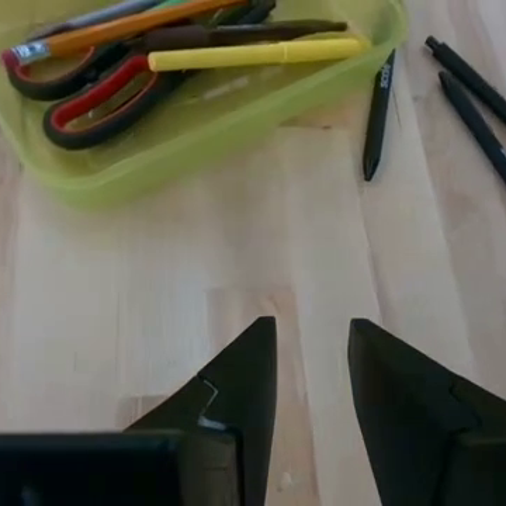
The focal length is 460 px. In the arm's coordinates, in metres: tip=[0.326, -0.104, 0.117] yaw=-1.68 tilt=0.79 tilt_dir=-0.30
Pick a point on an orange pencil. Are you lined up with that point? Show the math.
Orange pencil: at (122, 23)
Where the gripper would land if lowered straight down: (249, 397)
Offset right in the image ~ -0.076 m
Offset up in the image ~ 0.184 m
Image right, in the arm's axes = (cos(yaw), sin(yaw)) = (cos(-1.68), sin(-1.68)) = (-0.109, -0.994)
Image up, in the arm's axes = (-sin(yaw), cos(yaw)) = (0.994, -0.109)
Move = offset right * image right + offset up * image up = -0.076 * (-0.109, -0.994) + 0.184 * (0.994, -0.109) = (0.191, 0.055) m
Goal = tip + move = (0.326, -0.104) + (0.191, 0.055) = (0.517, -0.049) m
Distance to move = sqrt(0.191**2 + 0.055**2) = 0.199 m
Lined up (within 0.02 m)? 0.199 >= 0.02, so no
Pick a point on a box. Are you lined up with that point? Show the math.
Box: at (170, 141)
Where the gripper would land if lowered straight down: (249, 397)
Offset right in the image ~ -0.047 m
Offset up in the image ~ 0.129 m
Image right, in the arm's axes = (cos(yaw), sin(yaw)) = (cos(-1.68), sin(-1.68)) = (-0.109, -0.994)
Image up, in the arm's axes = (-sin(yaw), cos(yaw)) = (0.994, -0.109)
Move = offset right * image right + offset up * image up = -0.047 * (-0.109, -0.994) + 0.129 * (0.994, -0.109) = (0.133, 0.033) m
Goal = tip + move = (0.326, -0.104) + (0.133, 0.033) = (0.459, -0.071) m
Distance to move = sqrt(0.133**2 + 0.033**2) = 0.137 m
Lined up (within 0.02 m)? 0.137 >= 0.02, so no
